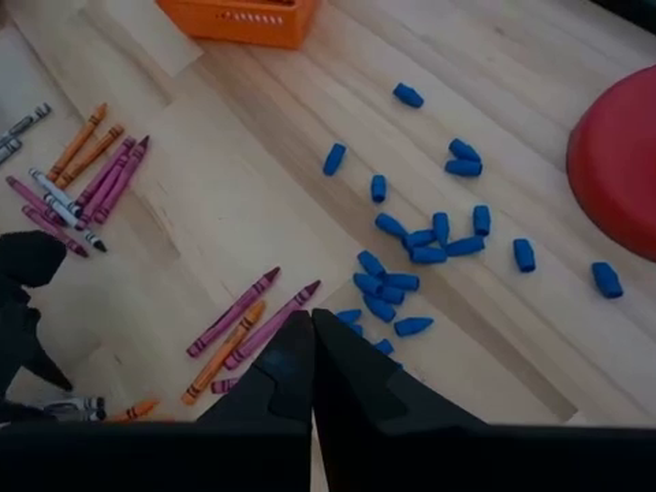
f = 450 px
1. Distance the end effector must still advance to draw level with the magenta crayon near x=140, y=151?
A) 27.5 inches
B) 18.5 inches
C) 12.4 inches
C
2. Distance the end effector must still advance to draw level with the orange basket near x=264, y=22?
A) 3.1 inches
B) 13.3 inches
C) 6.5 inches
B
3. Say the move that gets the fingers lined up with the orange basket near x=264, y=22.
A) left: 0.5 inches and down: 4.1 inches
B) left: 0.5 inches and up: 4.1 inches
B
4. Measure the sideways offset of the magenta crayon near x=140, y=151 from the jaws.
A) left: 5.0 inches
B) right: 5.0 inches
A
